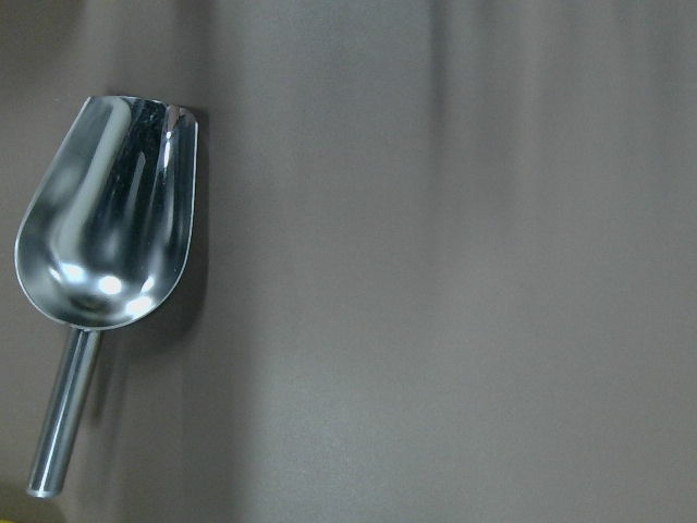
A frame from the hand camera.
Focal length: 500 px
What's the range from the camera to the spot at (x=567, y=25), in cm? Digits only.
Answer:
32.6
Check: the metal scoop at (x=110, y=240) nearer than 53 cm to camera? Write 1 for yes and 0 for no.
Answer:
1
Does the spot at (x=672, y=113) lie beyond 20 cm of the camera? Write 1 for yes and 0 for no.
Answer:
1
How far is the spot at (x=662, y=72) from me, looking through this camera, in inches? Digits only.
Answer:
12.9
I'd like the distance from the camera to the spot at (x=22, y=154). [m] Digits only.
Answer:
0.324
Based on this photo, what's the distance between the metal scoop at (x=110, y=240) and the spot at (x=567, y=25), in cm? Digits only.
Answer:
31.6
